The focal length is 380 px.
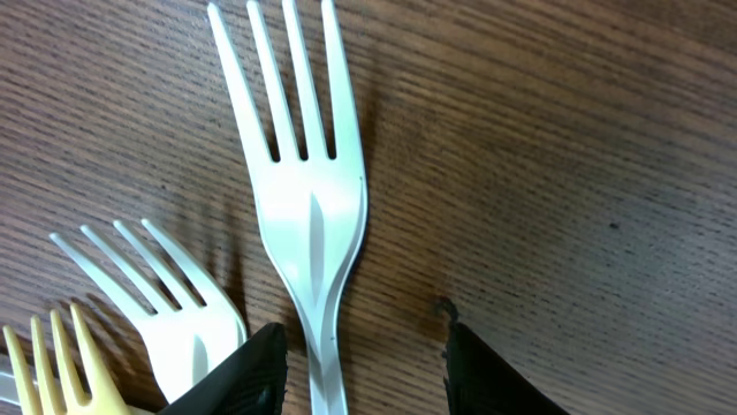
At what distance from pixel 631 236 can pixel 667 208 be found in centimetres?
1.1

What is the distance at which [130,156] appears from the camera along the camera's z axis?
0.303 feet

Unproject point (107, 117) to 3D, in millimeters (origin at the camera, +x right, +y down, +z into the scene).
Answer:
(-64, -22, 90)

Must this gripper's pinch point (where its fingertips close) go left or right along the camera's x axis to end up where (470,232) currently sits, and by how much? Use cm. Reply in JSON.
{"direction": "right", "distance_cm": 2.6}

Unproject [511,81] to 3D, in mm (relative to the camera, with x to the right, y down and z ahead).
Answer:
(32, -29, 85)

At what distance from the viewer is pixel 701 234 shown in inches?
3.72

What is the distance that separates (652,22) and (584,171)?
35 mm

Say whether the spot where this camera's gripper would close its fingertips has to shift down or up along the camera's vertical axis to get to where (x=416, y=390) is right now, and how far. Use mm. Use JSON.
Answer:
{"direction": "down", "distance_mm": 18}

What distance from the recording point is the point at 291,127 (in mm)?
87

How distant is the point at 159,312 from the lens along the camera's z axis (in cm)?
9.7

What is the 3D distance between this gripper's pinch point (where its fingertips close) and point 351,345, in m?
0.009

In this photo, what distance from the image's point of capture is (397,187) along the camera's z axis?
91 millimetres

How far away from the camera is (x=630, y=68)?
0.278ft

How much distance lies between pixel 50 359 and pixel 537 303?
13.3cm

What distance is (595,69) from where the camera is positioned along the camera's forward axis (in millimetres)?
85

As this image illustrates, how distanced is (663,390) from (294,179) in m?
0.120

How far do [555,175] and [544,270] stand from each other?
2.5 cm

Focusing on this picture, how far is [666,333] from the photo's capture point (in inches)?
4.00

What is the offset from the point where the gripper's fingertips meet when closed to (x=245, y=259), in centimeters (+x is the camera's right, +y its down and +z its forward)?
(-3.1, -2.0, 0.2)

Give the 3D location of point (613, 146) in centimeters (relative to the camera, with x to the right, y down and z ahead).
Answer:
(5.9, -1.5, 9.0)

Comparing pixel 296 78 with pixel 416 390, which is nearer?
pixel 296 78

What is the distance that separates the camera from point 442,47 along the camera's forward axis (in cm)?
8.4

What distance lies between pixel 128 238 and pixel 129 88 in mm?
37
